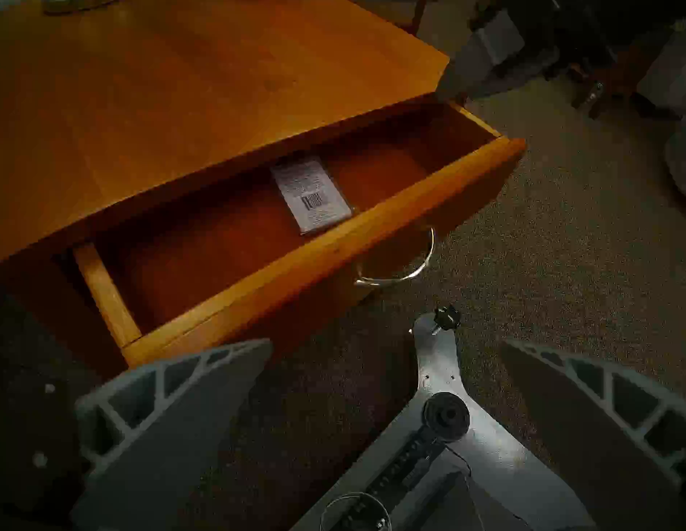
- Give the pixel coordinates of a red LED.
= Can't see any red LED.
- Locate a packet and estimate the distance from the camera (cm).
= (311, 199), 37.6 cm
